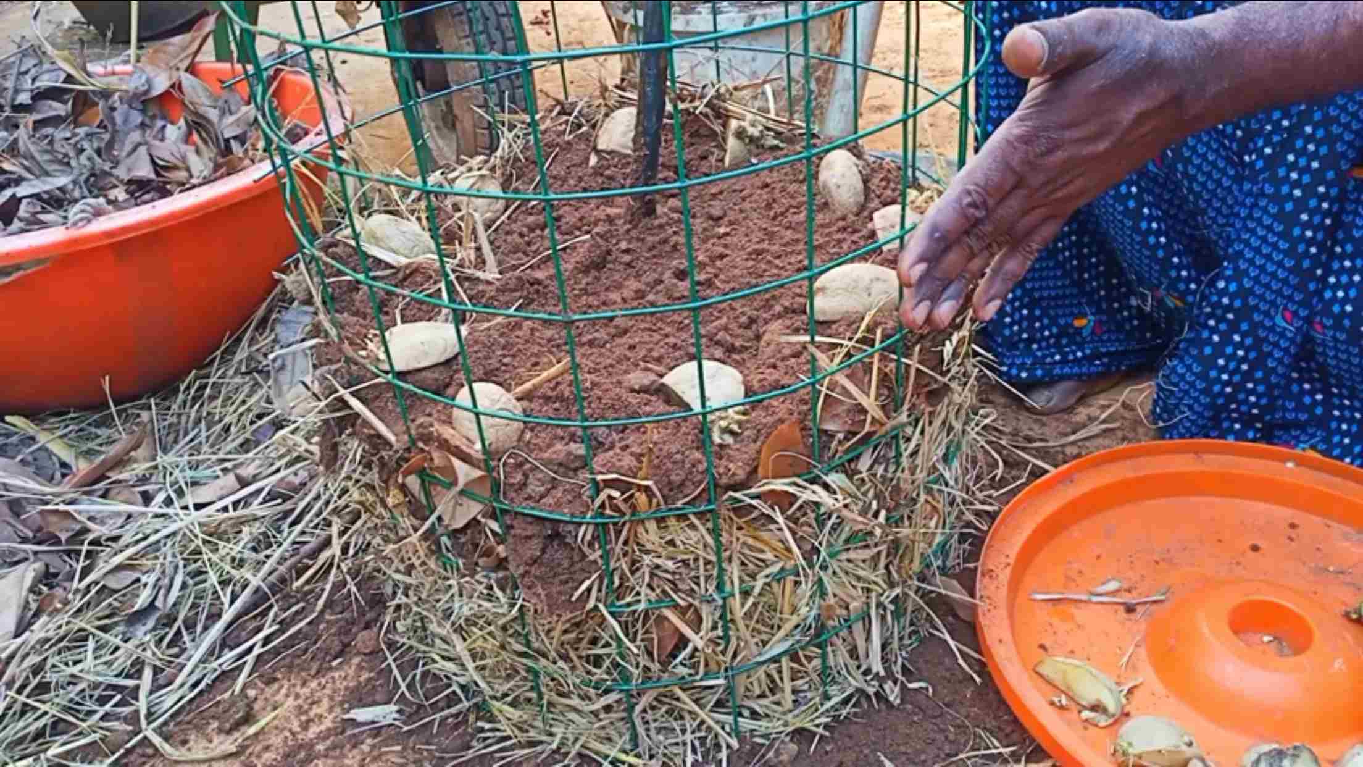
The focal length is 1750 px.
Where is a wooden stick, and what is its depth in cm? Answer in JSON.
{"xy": [1100, 598], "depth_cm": 91.6}
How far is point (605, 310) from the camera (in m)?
0.86
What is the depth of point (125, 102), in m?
1.21
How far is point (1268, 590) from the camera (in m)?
0.91
